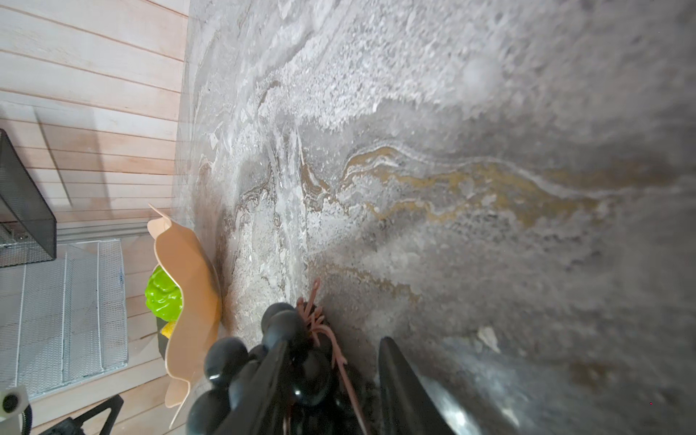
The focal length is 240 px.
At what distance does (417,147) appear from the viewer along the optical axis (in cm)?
8.7

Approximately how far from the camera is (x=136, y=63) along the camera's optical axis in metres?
0.431

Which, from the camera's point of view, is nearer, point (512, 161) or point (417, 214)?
point (512, 161)

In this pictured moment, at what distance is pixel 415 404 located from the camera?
63mm

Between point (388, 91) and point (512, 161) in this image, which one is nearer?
point (512, 161)

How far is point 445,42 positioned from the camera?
7.7cm

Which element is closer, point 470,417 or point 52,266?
point 470,417

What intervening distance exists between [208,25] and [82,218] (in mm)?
799

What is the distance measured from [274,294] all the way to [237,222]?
0.095 m

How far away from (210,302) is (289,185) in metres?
0.197

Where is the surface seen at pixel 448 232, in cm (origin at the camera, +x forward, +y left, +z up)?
(8.0, -3.9, -0.6)

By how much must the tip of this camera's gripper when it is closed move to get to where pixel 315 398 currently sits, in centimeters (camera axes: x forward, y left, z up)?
(0.3, 0.5, -1.9)

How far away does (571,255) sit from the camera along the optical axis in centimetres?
5.8

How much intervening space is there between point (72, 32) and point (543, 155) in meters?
0.598

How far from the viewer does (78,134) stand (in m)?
0.512

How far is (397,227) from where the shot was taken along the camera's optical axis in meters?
0.096

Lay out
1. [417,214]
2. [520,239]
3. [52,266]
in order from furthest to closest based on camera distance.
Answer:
1. [52,266]
2. [417,214]
3. [520,239]

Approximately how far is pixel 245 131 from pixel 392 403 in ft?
0.688

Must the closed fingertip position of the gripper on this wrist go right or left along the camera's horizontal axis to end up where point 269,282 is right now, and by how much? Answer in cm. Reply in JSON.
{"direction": "left", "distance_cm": 4.9}

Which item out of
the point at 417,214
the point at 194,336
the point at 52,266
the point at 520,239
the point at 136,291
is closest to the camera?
the point at 520,239

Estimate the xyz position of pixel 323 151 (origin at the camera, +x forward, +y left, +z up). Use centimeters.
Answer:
(13.0, 0.4, 3.1)

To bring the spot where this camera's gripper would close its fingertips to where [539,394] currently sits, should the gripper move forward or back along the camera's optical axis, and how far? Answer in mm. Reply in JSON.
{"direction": "back", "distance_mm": 30}

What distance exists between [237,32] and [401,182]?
21.5 cm

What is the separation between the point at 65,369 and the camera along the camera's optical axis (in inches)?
22.46

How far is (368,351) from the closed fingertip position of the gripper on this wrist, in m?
0.029

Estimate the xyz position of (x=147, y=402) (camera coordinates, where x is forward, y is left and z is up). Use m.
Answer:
(0.699, 0.527, -0.511)

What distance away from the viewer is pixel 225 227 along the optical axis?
28.6 cm
